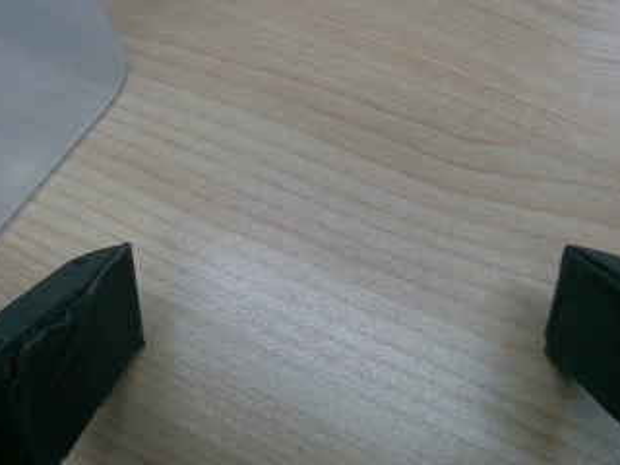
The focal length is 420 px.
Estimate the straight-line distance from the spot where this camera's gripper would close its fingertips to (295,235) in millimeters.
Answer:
13

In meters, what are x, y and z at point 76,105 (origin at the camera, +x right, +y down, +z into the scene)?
(-0.071, -0.038, 0.126)

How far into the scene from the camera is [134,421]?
0.289ft

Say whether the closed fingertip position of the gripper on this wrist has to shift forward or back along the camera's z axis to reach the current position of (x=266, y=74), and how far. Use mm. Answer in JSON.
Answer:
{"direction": "forward", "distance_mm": 21}

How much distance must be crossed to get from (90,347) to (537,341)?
0.093m

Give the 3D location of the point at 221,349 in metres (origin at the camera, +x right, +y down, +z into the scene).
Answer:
(-0.020, 0.027, 0.095)

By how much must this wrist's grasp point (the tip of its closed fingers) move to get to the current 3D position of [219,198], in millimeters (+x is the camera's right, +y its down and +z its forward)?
(-32, -16, 0)

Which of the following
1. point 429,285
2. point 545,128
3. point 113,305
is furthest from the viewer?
point 545,128

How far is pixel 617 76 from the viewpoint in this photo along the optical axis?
135mm

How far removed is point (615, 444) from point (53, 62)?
183mm

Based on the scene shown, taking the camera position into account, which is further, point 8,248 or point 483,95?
point 483,95

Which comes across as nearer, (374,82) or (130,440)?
(130,440)

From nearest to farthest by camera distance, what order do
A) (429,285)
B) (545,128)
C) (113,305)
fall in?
(113,305)
(429,285)
(545,128)

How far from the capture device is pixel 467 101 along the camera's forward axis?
130 mm

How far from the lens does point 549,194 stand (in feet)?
0.379

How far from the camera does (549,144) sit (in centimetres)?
12.3

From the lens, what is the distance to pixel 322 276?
0.340ft

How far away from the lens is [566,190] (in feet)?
0.381

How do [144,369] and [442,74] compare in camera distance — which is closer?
[144,369]

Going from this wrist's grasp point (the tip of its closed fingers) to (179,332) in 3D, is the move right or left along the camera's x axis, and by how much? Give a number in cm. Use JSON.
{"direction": "left", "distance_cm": 3.8}

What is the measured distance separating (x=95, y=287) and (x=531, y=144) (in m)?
0.119

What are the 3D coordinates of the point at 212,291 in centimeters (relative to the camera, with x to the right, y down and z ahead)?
(-2.4, 1.4, 10.1)

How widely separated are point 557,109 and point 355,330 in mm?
94

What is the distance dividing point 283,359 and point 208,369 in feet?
0.055

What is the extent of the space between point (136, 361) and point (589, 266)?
9.3cm

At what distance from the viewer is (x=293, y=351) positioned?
95 mm

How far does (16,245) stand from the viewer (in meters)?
0.105
